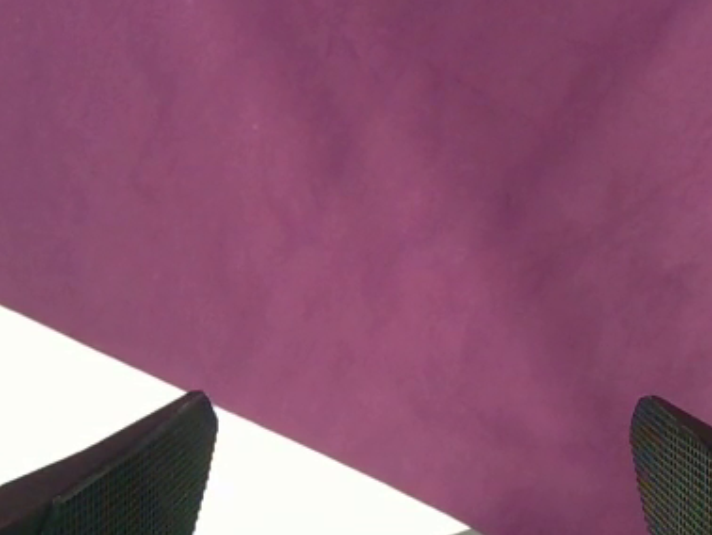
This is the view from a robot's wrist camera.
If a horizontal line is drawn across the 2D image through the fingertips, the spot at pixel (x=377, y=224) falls above it.
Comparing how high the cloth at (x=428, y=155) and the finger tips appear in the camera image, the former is higher.
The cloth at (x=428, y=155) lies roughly 16.2 cm from the fingertips.
